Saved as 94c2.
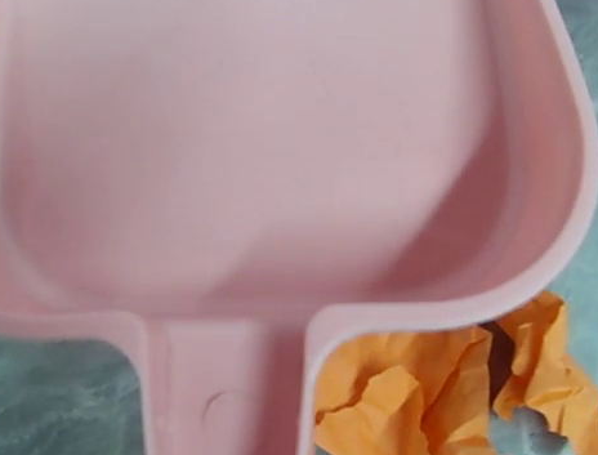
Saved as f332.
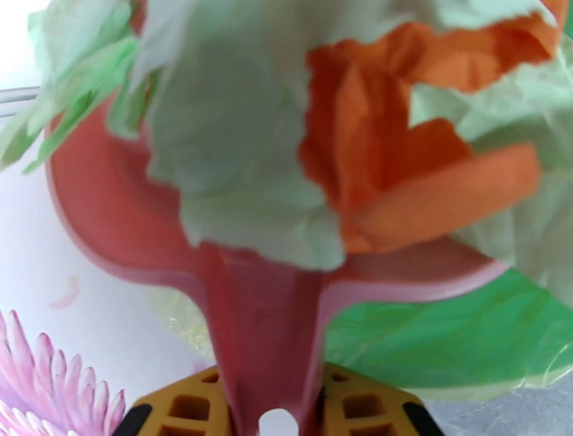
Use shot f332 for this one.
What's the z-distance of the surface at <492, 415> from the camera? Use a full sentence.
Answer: Seen from the camera, the surface at <492, 415> lies at a depth of 24.5 centimetres.
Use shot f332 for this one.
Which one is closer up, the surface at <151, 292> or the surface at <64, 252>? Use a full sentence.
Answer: The surface at <151, 292> and the surface at <64, 252> differ in depth, and the closer of them is the surface at <64, 252>.
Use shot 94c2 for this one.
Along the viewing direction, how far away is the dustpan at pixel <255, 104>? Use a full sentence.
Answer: The distance between the lens and the dustpan at pixel <255, 104> is 11.6 centimetres.
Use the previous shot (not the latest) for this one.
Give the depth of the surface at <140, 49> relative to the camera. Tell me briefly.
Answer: The camera depth at the surface at <140, 49> is 11.7 centimetres.
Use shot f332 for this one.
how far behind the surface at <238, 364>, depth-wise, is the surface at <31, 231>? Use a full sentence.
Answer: The range offset of the surface at <31, 231> beyond the surface at <238, 364> is 18.7 centimetres.
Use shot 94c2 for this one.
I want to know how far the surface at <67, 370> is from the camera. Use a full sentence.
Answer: Relative to the camera, the surface at <67, 370> sits at a depth of 18.7 centimetres.
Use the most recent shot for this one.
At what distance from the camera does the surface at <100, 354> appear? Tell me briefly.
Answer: The surface at <100, 354> sits 27.8 centimetres from the camera.
